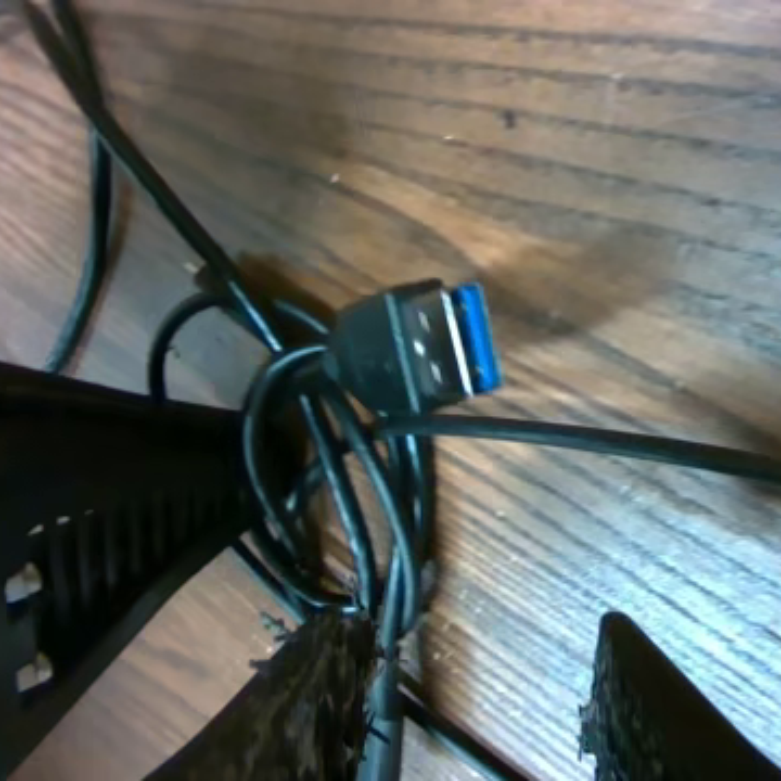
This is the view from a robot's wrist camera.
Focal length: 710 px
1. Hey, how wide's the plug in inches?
around 0.7 inches
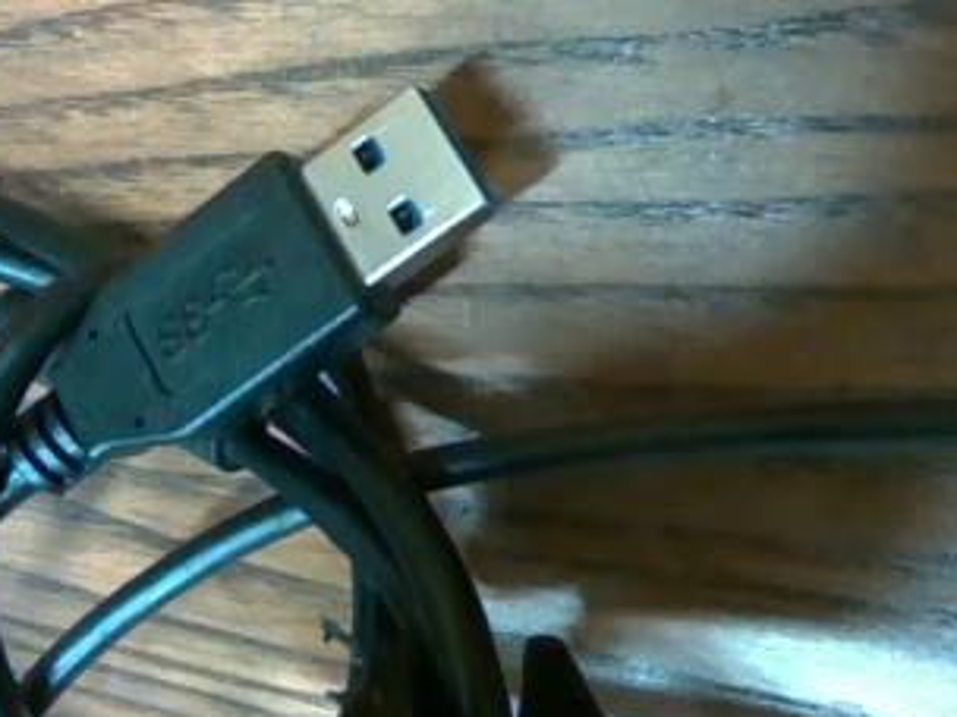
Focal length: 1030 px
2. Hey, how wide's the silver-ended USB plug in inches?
around 0.5 inches
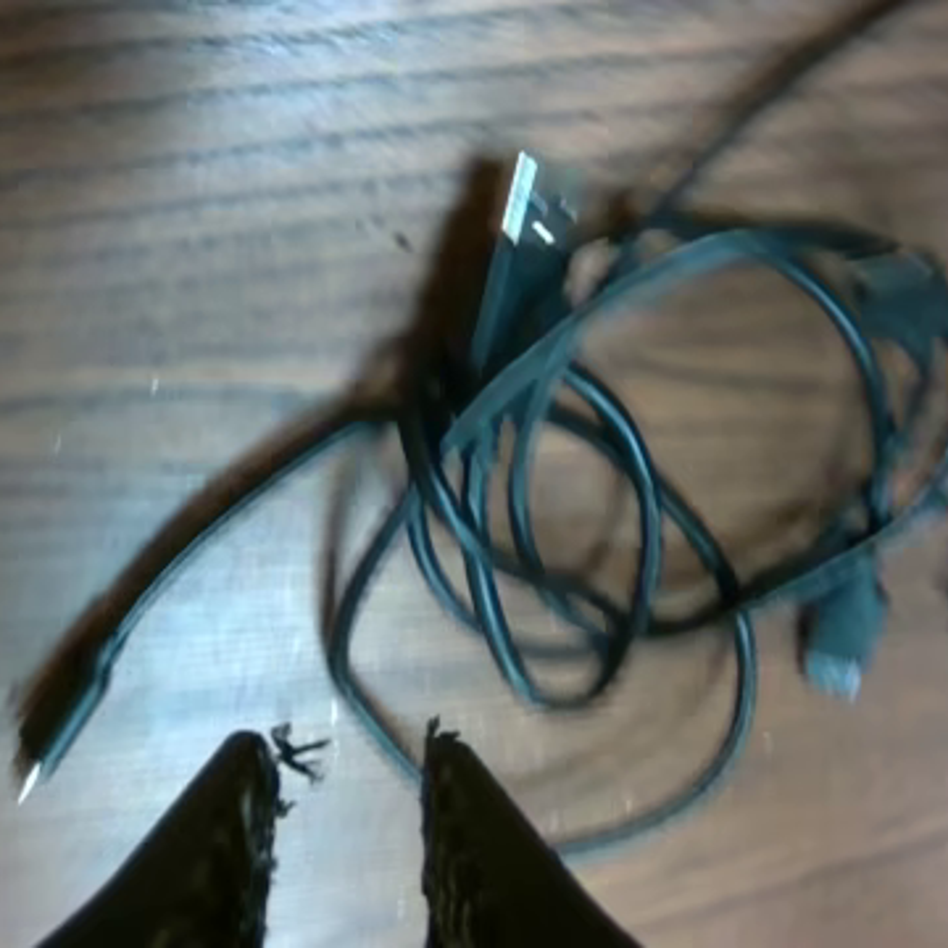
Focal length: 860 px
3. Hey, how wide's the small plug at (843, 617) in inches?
around 0.8 inches
